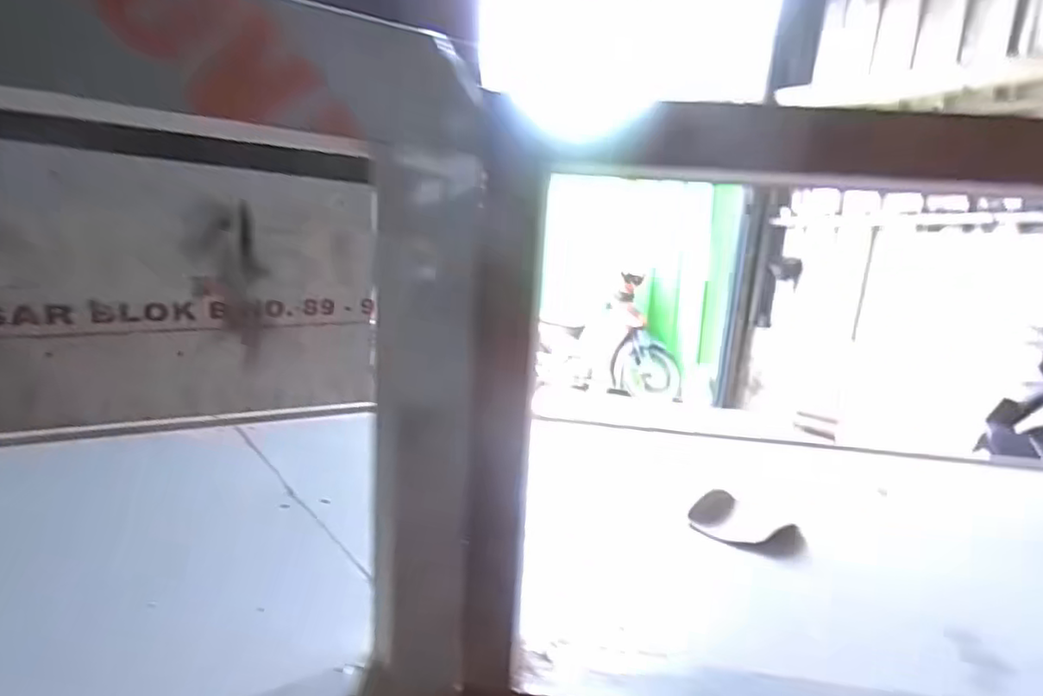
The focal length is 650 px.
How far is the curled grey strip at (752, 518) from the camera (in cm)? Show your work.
Edges: (690, 506), (805, 546)
Physical size ~ 10.9 cm
Apparent size = sqrt((805 - 690)**2 + (546 - 506)**2) = 122 px
Depth = focal length * physical size / apparent size = 650 * 10.9 / 122 = 58.1 cm
